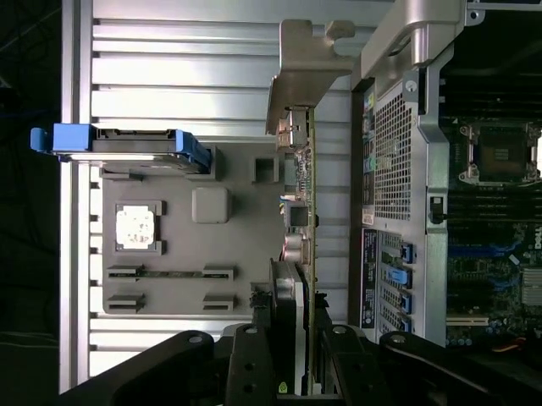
Comparing the spot at pixel (154, 166) with the spot at pixel (490, 141), the nearer to the camera is the spot at pixel (154, 166).
Checking the spot at pixel (51, 120) against the spot at pixel (195, 85), the one with less depth is the spot at pixel (195, 85).
In the comparison between the spot at pixel (144, 367) and the spot at pixel (497, 271), the closer to the camera is the spot at pixel (144, 367).
From the lens, the spot at pixel (420, 77) is about 0.259 m away.
The distance separating the spot at pixel (144, 367) and the spot at pixel (497, 271) is roughly 0.438 m.
